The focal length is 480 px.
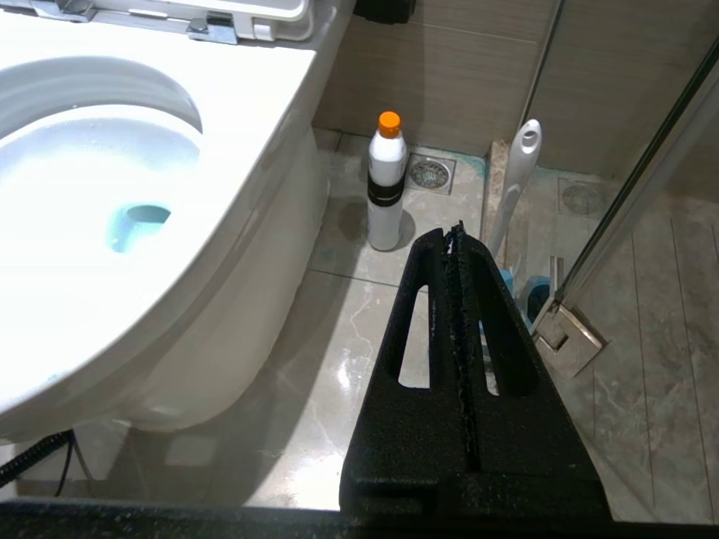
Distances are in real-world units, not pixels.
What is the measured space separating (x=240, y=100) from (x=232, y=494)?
52.0 centimetres

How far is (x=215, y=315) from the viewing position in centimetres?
59.5

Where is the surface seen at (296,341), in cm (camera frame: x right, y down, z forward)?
(-10.0, 11.8, 80.2)

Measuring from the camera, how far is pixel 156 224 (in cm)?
68.0

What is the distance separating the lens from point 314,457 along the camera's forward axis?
27.82 inches

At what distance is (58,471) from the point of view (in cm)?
71.5

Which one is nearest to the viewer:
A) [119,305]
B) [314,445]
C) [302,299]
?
[119,305]

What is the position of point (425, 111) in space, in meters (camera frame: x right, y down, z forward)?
(0.134, -0.317, 0.966)

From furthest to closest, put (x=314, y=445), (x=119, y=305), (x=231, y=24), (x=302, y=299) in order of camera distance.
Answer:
1. (x=302, y=299)
2. (x=314, y=445)
3. (x=231, y=24)
4. (x=119, y=305)

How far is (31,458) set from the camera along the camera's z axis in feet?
2.385

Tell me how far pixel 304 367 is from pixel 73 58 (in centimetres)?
50.0

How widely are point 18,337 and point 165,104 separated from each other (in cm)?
29.2

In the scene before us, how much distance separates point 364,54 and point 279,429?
2.187 ft

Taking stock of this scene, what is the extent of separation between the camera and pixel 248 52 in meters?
0.551

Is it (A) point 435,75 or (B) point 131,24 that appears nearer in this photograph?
(B) point 131,24

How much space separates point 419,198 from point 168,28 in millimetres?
540

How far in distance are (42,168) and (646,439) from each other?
0.884 metres

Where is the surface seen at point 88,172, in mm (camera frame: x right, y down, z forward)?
(-332, -120, 626)

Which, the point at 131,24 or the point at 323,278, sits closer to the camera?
the point at 131,24

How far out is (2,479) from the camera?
0.715 m

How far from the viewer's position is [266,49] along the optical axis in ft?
1.816

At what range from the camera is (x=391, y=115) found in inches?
27.71

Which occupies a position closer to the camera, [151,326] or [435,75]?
[151,326]
